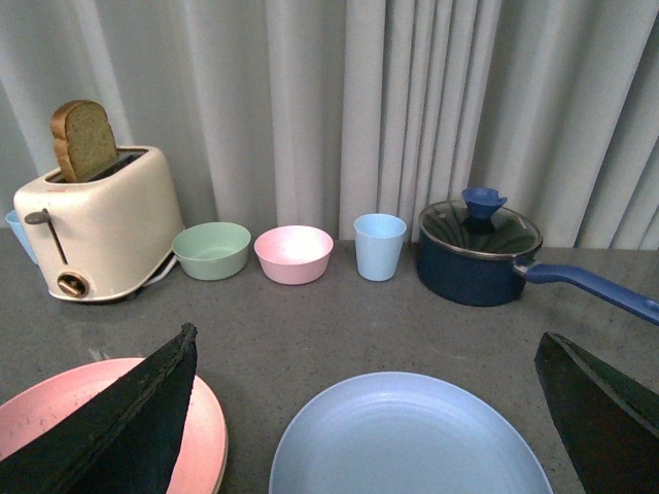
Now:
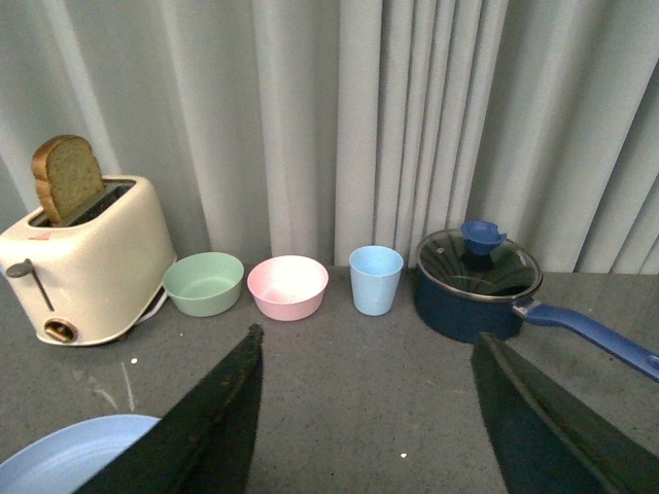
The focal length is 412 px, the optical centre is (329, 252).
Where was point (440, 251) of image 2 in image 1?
[442, 216]
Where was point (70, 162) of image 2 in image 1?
[87, 125]
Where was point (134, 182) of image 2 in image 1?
[146, 151]
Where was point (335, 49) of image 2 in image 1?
[342, 22]
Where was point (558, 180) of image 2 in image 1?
[558, 153]
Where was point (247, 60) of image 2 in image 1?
[258, 32]
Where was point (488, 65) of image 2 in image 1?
[488, 35]
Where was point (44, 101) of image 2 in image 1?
[63, 72]
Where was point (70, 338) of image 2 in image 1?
[82, 292]
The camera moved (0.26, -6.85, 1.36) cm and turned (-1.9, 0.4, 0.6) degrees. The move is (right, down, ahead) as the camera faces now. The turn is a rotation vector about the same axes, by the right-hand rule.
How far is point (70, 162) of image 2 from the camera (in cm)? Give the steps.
Same point in image 1: (87, 125)
Lens distortion: small
Corrected for the turn = (87, 125) rotated by (1.9, -0.4, -0.6) degrees = (79, 112)
Parallax in y = 112 - 162 = -50 px
Pixels from centre = 112 - 252 = -140 px
Depth = (focal length * move down - pixels from centre * move ahead) / parallax = (412 * (-6.85) - (-140) * 1.36) / (-50) = (-2822.2 - (-190.4)) / (-50) = -2631.8 / (-50) = 52.6 cm
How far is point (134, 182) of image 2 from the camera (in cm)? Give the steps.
Same point in image 1: (146, 151)
Lens distortion: small
Corrected for the turn = (146, 151) rotated by (1.9, -0.4, -0.6) degrees = (140, 138)
Parallax in y = 138 - 182 = -44 px
Pixels from centre = 138 - 252 = -114 px
Depth = (focal length * move down - pixels from centre * move ahead) / parallax = (412 * (-6.85) - (-114) * 1.36) / (-44) = (-2822.2 - (-155.04)) / (-44) = -2667.16 / (-44) = 60.6 cm
